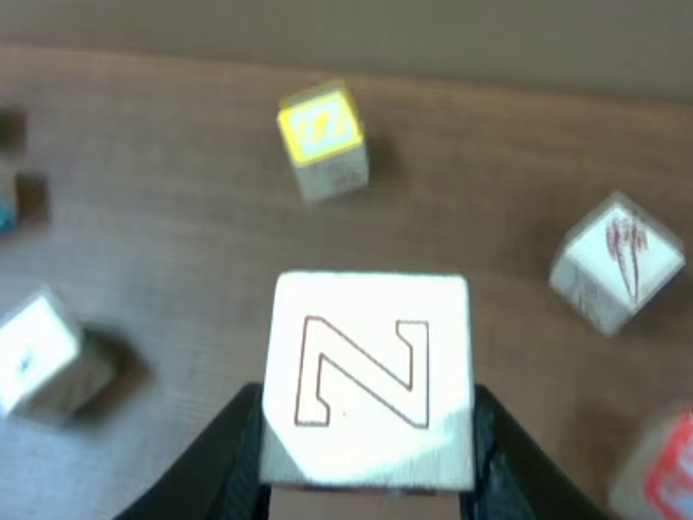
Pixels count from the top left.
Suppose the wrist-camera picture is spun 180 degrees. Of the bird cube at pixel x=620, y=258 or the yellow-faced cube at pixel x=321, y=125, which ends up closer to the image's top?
The bird cube
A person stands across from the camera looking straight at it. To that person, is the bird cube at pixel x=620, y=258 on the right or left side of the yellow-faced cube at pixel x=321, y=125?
Left
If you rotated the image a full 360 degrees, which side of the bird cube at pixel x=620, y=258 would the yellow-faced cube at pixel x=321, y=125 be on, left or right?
Left
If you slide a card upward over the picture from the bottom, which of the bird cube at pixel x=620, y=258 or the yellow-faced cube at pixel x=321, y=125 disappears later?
The yellow-faced cube
